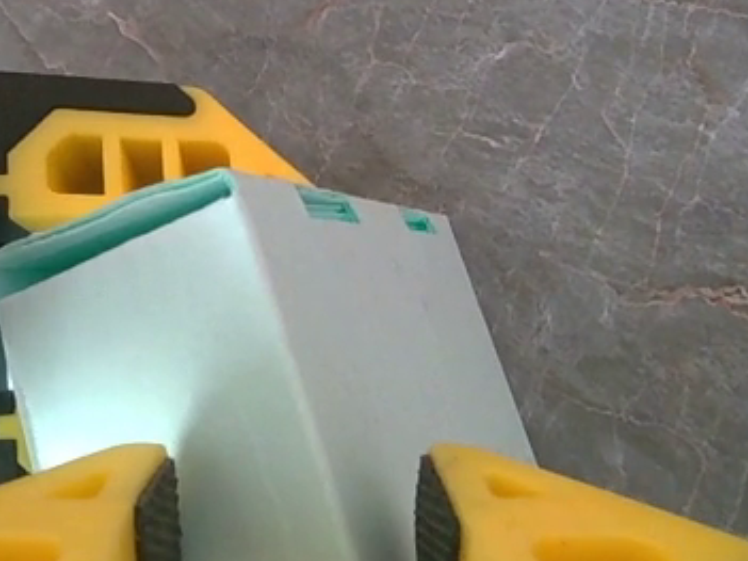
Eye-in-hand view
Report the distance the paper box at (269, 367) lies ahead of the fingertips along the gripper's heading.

Ignoring sideways offset, the paper box at (269, 367) is ahead of the fingertips along the gripper's axis by 9mm.

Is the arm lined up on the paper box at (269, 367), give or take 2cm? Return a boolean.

True

